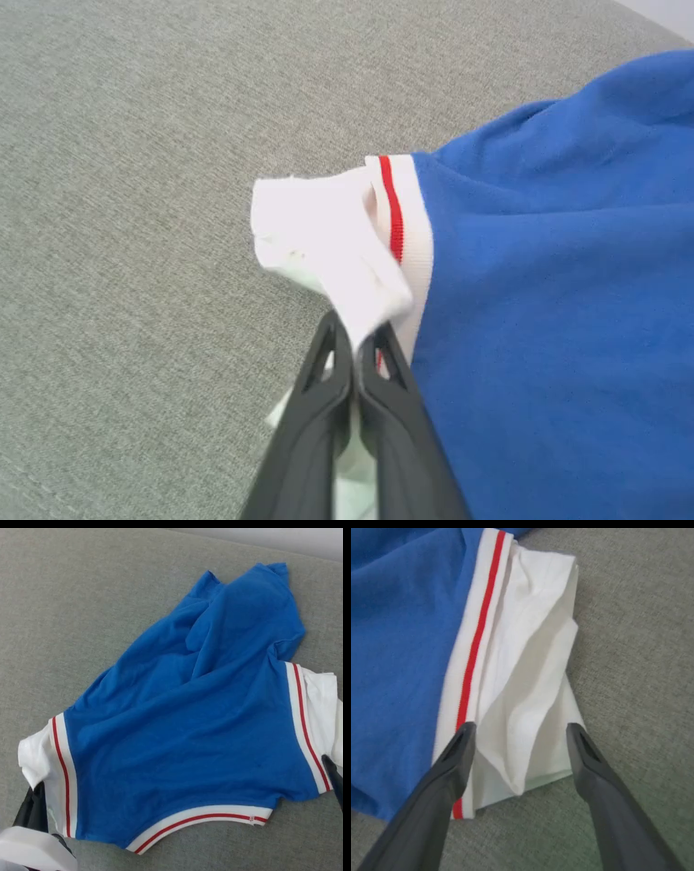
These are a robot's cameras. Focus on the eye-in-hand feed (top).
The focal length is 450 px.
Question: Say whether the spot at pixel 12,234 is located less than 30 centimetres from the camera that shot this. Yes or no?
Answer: Yes

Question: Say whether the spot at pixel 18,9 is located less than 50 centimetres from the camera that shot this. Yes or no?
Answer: Yes

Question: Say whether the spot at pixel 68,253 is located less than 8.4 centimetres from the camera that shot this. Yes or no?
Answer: No

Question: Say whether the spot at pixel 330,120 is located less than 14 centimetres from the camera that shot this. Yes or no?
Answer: No

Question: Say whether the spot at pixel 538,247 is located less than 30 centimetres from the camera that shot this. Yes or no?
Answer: Yes

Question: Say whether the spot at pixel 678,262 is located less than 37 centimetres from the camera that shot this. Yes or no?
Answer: Yes

